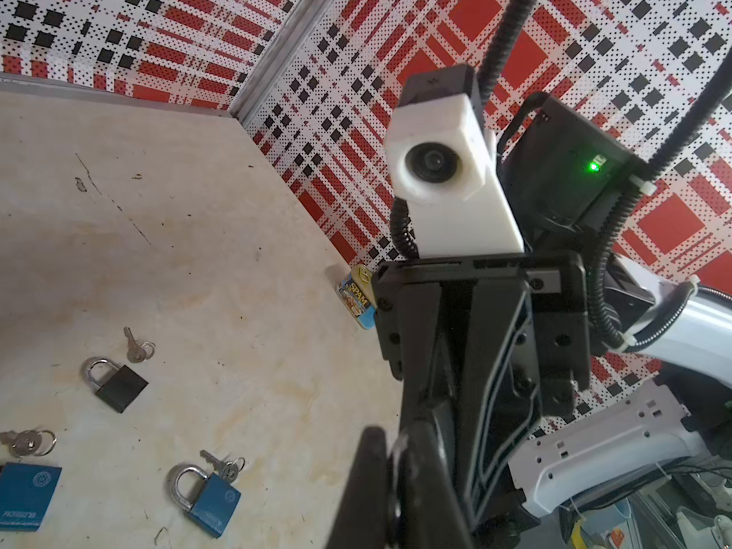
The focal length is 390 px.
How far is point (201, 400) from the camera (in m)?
0.415
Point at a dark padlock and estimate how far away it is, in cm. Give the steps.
Location: (122, 388)
Opposite edges: (86, 361), (135, 398)
Apparent span = sqrt((135 - 86)^2 + (398 - 361)^2) = 61 px
True span: about 5.5 cm
Depth = focal length * true span / apparent span = 390 * 5.5 / 61 = 35.2 cm
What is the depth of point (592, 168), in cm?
21.8
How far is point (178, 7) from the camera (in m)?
0.626
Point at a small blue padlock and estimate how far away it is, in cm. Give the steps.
Location: (211, 509)
Opposite edges: (170, 470), (230, 517)
Apparent span = sqrt((230 - 170)^2 + (517 - 470)^2) = 76 px
True span: about 6.7 cm
Depth = focal length * true span / apparent span = 390 * 6.7 / 76 = 34.4 cm
